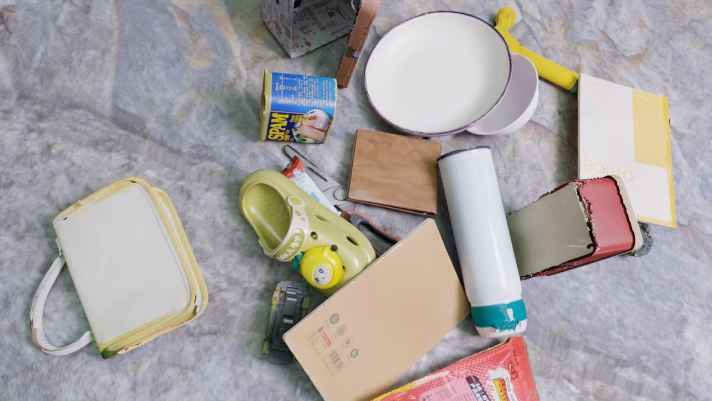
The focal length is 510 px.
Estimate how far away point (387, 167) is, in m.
0.635
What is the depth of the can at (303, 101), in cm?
61.6
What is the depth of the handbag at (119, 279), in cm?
54.3
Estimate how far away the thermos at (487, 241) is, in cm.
61.4
